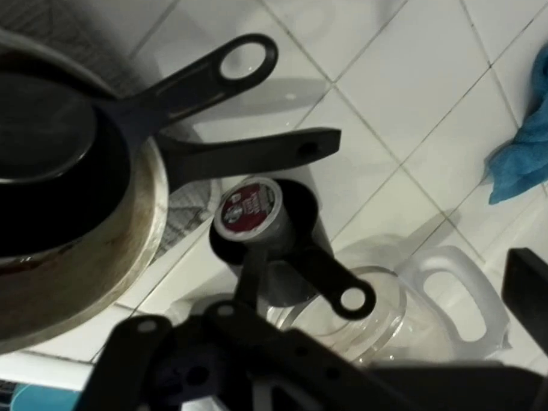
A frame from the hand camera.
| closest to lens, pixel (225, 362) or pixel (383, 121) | Pixel (225, 362) |
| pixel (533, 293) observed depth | 134mm |
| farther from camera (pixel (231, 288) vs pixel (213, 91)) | Pixel (231, 288) |
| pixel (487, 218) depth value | 479mm |
